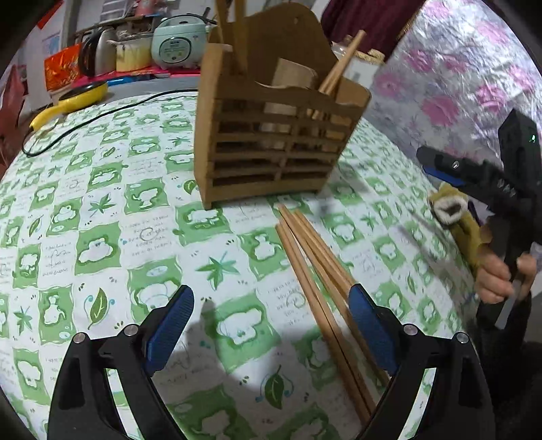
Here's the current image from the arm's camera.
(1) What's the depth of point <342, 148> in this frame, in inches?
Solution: 7.8
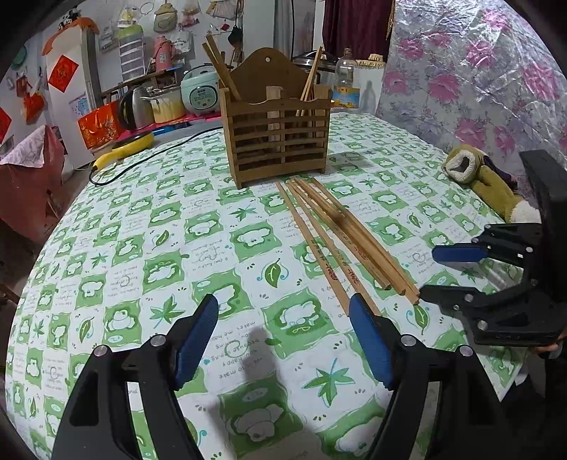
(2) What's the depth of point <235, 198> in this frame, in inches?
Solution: 10.6
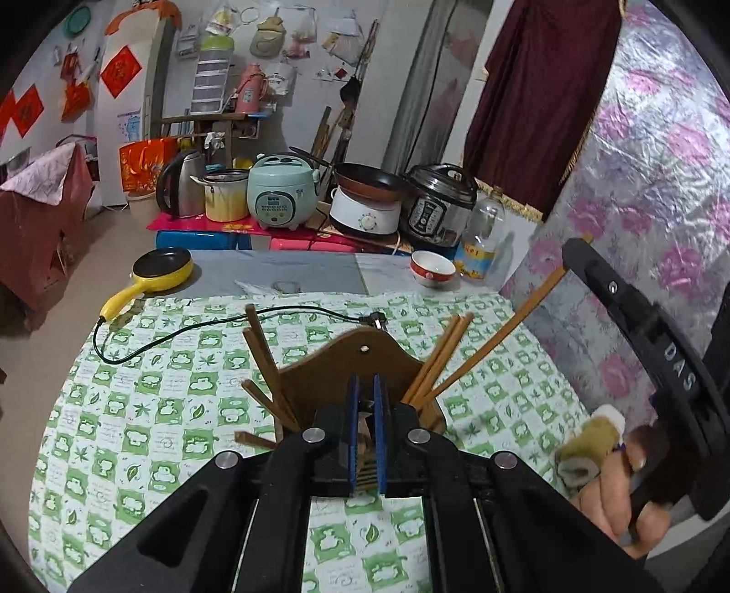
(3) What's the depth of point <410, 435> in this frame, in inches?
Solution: 3.3
